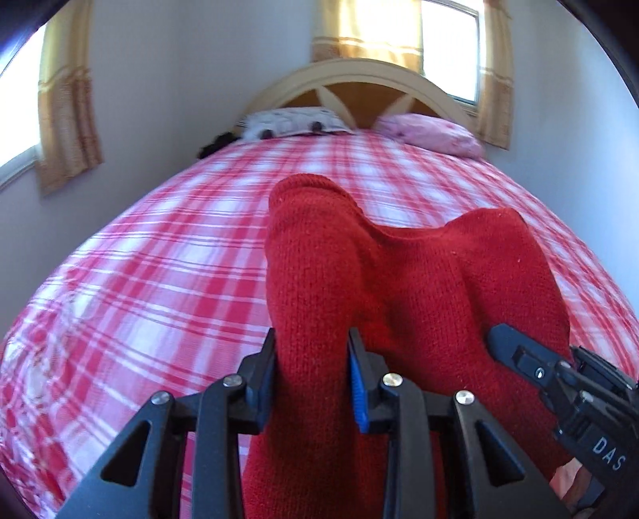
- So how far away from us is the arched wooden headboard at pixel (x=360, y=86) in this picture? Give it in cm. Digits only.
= 128.3
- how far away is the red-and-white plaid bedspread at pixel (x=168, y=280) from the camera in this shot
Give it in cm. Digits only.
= 30.8
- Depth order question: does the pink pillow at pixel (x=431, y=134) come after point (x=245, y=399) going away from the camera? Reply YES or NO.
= YES
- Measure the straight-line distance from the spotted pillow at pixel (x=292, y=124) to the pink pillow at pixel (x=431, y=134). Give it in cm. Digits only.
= 75.3
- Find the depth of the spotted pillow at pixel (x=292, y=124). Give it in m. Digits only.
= 1.129
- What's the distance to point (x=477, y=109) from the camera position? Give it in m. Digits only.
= 1.212
